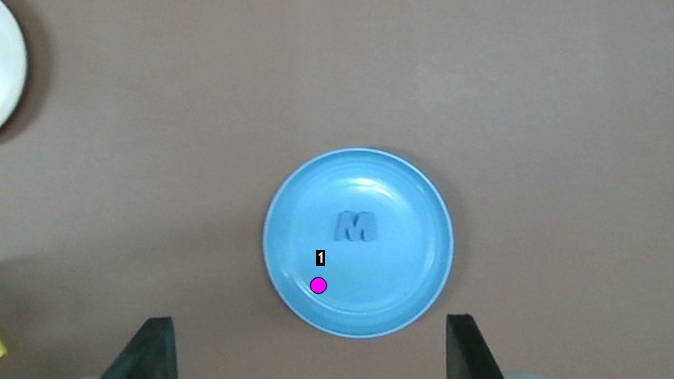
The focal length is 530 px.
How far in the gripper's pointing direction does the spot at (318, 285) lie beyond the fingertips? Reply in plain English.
Around 15.2 inches to go.
